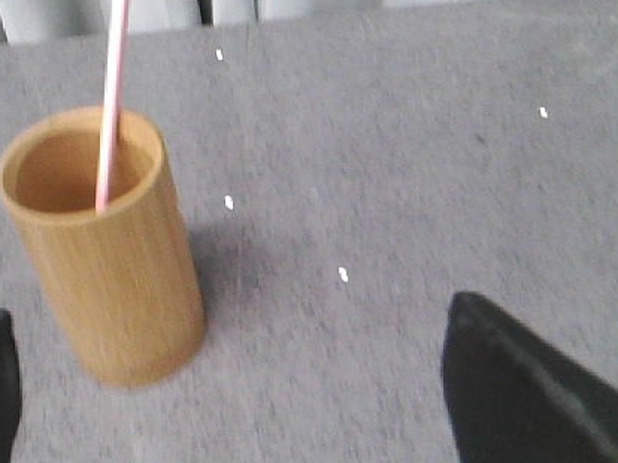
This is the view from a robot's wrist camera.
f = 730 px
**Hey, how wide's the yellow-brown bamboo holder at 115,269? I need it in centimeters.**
7.3

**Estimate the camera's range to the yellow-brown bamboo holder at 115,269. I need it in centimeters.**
33.6

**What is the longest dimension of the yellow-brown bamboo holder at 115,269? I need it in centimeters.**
14.9

